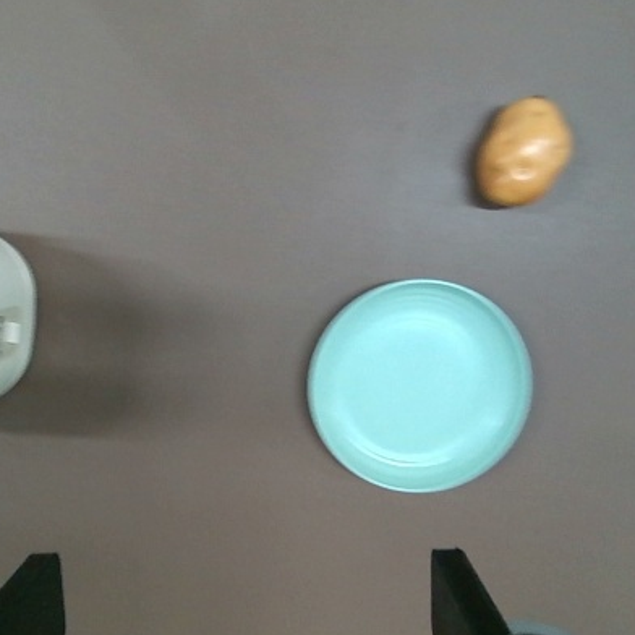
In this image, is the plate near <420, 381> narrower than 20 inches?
yes
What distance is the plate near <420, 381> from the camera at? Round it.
~23 inches
